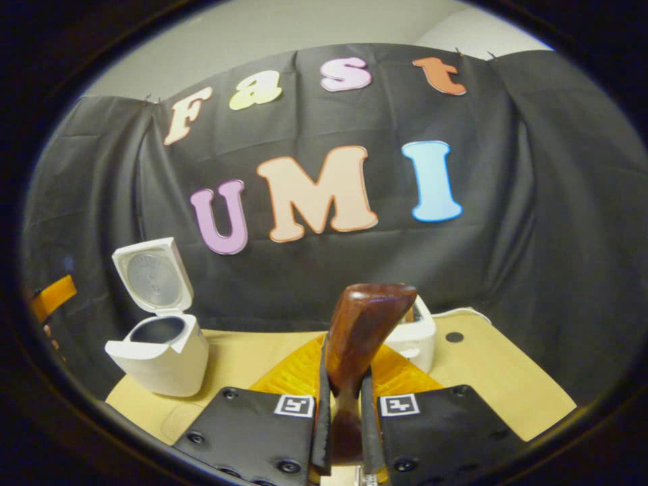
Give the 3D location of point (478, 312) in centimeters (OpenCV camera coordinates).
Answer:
(51.9, 26.9, 56.0)

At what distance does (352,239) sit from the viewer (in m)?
0.69

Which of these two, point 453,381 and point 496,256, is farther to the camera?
point 496,256

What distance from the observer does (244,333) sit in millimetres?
675

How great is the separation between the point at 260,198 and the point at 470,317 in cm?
84.2

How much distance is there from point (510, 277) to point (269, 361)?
896mm

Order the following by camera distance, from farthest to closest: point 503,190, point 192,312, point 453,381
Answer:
point 192,312
point 503,190
point 453,381

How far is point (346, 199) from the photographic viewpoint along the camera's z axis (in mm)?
672

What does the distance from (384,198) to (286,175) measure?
1.083 feet

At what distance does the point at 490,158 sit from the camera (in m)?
0.56

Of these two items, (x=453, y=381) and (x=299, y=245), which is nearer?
(x=453, y=381)

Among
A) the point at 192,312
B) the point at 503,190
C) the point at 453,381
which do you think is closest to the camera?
the point at 453,381

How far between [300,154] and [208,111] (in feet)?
1.64

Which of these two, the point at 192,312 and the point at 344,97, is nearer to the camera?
the point at 344,97

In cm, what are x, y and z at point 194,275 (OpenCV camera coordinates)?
(-53.9, 14.4, 77.2)

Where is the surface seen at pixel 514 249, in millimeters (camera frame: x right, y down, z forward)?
(696, 21, 571)

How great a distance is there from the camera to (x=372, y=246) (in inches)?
27.06

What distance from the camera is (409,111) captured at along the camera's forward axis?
1.936 feet

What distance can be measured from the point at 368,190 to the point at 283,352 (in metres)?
0.62

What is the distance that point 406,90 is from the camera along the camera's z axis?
1.894 feet

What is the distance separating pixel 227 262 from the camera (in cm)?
75.7

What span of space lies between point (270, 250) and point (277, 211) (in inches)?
5.95

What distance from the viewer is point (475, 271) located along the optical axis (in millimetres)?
618
